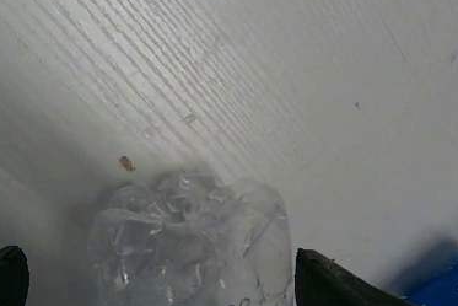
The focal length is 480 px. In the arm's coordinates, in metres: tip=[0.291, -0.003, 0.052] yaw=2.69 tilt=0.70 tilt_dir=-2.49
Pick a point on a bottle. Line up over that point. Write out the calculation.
Bottle: pixel (189, 252)
Where the gripper would land: (132, 229)
Error right in the picture ≈ 0.018 m
Error up in the picture ≈ -0.008 m
Picture right, in the arm's axes = (cos(yaw), sin(yaw)) = (cos(2.69), sin(2.69)) = (-0.900, 0.436)
Picture up, in the arm's axes = (-sin(yaw), cos(yaw)) = (-0.436, -0.900)
Move = error right × picture right + error up × picture up = 0.018 × (-0.900, 0.436) + (-0.008) × (-0.436, -0.900) = (-0.013, 0.015) m
Target = tip + move = (0.291, -0.003) + (-0.013, 0.015) = (0.278, 0.012) m
Length of the move = √((-0.013)² + 0.015²) = 0.01985 m
Lined up before moving (within 0.02 m)? 0.01985 < 0.02, so yes
